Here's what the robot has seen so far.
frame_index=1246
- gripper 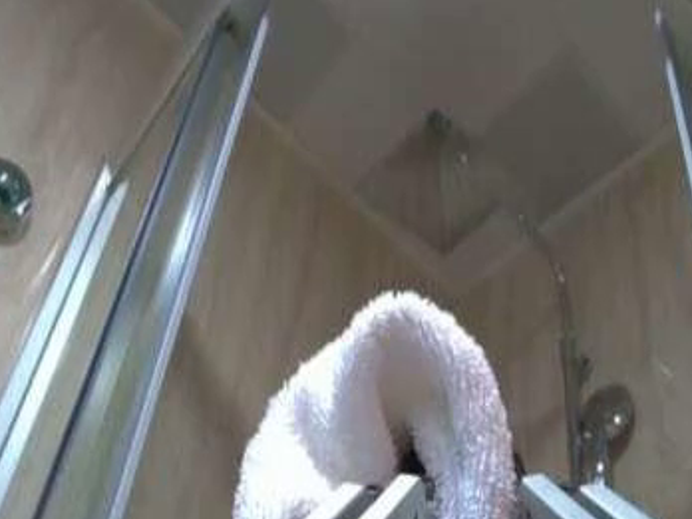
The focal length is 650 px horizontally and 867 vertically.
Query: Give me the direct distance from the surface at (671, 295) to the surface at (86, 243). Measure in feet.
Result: approx. 3.3 ft
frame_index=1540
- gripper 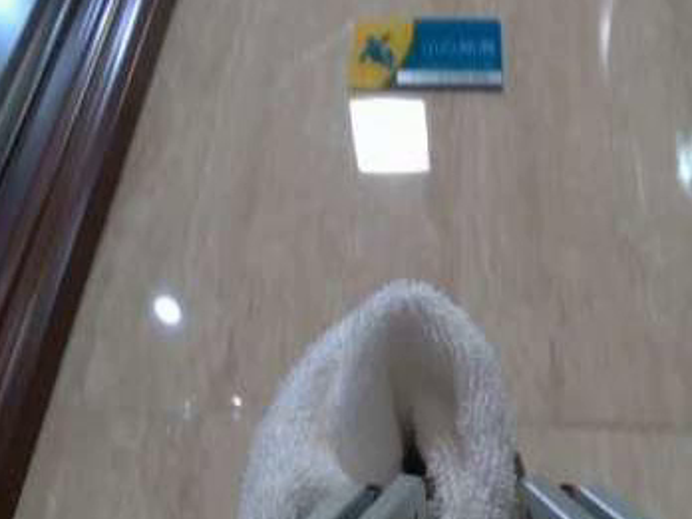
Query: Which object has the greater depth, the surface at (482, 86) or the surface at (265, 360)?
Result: the surface at (482, 86)
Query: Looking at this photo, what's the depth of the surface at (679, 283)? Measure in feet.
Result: approx. 1.2 ft
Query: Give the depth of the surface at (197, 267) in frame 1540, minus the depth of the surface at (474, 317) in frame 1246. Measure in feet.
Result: -3.8 ft
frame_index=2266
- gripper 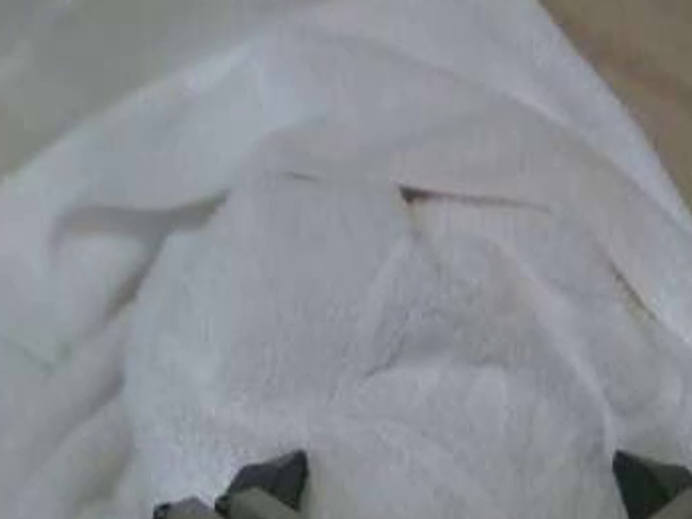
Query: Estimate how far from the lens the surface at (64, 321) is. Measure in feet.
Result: approx. 1.1 ft
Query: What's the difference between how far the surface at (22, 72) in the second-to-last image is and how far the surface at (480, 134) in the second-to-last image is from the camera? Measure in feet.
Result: approx. 0.8 ft
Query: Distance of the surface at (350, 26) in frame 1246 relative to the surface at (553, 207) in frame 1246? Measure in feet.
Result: approx. 1.8 ft
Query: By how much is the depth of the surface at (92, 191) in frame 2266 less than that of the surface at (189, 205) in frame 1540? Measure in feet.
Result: 0.2 ft
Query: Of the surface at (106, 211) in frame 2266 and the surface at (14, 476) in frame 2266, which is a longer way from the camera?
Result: the surface at (106, 211) in frame 2266
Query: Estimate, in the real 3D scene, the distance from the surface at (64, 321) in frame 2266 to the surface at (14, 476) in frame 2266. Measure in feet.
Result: approx. 0.2 ft
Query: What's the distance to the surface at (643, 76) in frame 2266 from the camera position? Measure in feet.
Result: approx. 1.6 ft
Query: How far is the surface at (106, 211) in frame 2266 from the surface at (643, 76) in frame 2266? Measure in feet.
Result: approx. 1.3 ft
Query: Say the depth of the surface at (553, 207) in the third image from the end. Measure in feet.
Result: approx. 4.7 ft
